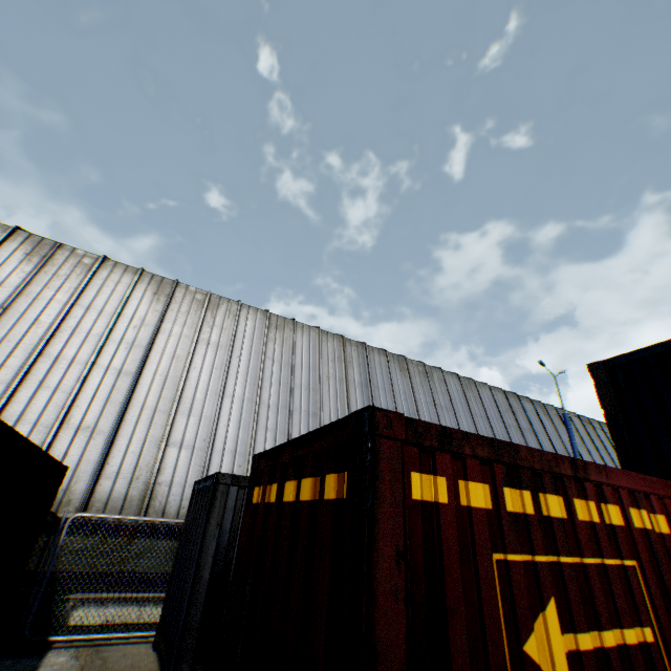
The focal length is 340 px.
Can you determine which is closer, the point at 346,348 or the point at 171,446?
the point at 171,446

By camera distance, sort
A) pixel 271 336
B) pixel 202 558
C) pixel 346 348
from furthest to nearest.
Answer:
pixel 346 348, pixel 271 336, pixel 202 558

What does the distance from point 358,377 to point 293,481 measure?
14.3m

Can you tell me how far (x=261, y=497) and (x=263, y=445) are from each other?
31.2 feet

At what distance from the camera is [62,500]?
8.89 metres

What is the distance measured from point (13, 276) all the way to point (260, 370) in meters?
9.21

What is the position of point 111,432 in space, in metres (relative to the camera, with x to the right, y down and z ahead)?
(-6.92, 3.00, 10.38)

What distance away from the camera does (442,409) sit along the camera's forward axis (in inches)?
750

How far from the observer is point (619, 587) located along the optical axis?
2.75m

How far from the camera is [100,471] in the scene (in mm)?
9656

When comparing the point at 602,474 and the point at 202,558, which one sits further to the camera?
the point at 202,558

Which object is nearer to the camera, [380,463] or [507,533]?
[380,463]

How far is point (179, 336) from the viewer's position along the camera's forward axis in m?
13.6

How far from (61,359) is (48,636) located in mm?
7664

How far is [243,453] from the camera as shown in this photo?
1200cm

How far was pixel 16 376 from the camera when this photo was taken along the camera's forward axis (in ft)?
32.9

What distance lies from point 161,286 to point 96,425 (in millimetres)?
6478

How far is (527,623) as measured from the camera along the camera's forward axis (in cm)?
218

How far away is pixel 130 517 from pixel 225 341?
8.06 meters

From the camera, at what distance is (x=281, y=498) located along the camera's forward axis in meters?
3.14

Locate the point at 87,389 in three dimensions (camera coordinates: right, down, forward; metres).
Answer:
(-7.95, 1.73, 10.76)

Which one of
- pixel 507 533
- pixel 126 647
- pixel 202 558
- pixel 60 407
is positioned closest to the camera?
pixel 507 533

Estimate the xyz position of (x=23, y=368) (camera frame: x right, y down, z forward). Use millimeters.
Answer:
(-9522, 1008, 10242)
